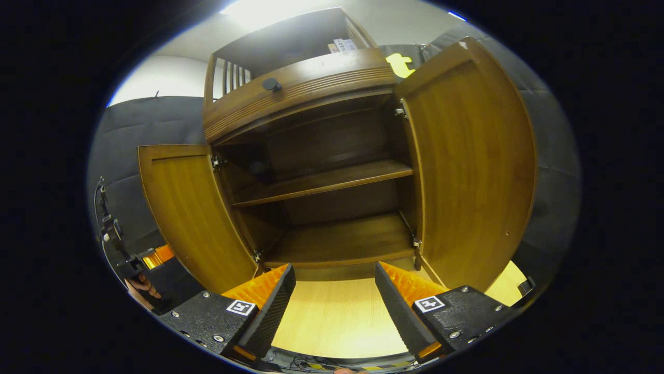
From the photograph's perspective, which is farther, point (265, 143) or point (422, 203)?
point (265, 143)

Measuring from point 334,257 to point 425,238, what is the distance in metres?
0.304

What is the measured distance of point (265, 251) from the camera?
1.891 feet

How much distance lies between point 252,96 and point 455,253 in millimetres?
587

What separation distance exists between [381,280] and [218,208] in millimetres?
456

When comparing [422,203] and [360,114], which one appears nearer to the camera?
[422,203]

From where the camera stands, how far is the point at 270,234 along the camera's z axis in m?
0.643

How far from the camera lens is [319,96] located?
295mm

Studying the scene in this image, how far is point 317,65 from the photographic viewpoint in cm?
27.3

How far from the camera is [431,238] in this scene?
33.5cm

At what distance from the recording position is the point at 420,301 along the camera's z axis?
0.063 meters

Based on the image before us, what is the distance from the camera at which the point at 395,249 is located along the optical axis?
0.483m

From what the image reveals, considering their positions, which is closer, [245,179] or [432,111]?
[432,111]

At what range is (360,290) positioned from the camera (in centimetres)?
45.4

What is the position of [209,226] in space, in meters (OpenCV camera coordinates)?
(-0.325, 0.106, 0.338)

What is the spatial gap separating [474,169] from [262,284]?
0.871 feet

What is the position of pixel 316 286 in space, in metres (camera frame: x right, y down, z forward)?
(-0.060, 0.391, 0.509)

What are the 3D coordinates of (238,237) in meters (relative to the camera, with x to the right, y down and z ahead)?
(-0.298, 0.165, 0.447)

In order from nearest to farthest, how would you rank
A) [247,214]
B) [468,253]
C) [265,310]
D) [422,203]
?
[265,310] → [468,253] → [422,203] → [247,214]

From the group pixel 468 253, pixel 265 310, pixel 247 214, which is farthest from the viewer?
pixel 247 214

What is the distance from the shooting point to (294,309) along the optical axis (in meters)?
0.411

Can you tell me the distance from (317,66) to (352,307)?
0.739 metres

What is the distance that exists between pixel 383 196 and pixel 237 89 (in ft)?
2.392
